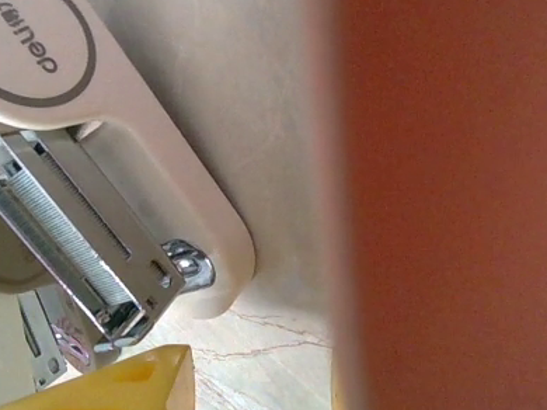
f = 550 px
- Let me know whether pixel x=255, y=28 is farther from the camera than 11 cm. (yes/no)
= No.
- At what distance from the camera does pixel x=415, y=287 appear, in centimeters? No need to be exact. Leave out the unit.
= 8
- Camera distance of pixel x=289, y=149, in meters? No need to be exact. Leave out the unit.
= 0.08
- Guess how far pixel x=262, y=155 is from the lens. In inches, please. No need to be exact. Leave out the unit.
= 3
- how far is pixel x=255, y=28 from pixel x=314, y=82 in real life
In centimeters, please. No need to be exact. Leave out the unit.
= 1
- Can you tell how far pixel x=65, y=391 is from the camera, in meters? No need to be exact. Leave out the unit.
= 0.07
